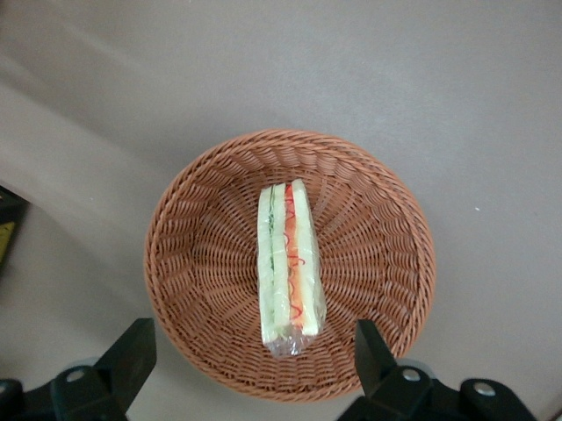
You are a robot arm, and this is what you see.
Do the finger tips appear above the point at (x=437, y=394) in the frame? Yes.
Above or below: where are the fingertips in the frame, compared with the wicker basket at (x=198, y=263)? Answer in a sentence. The fingertips appear below the wicker basket at (x=198, y=263) in the frame.
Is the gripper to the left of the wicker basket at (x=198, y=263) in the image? No.
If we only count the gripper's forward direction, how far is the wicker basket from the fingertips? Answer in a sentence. The along-axis distance from the fingertips to the wicker basket works out to 0.225 metres.
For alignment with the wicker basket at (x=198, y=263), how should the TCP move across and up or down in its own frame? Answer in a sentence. The in-plane displacement from the gripper axis to the wicker basket at (x=198, y=263) amounts to 0.085 metres left and 0.041 metres down.
